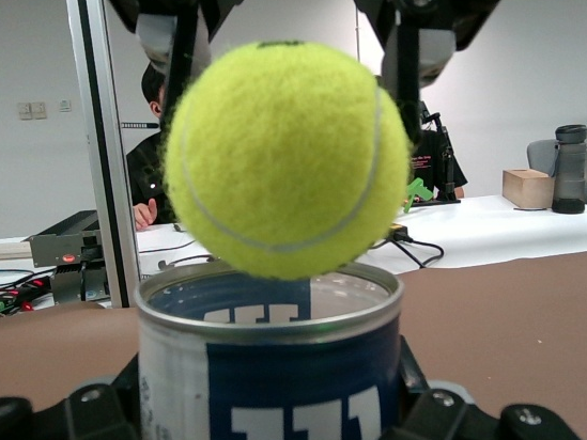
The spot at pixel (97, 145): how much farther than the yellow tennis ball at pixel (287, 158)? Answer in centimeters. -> Depth difference is 47.4 cm.
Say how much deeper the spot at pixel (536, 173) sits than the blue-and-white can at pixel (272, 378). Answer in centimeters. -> Depth difference is 116.6 cm.
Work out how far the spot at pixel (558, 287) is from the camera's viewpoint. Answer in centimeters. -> Somewhere near 61.5 cm.
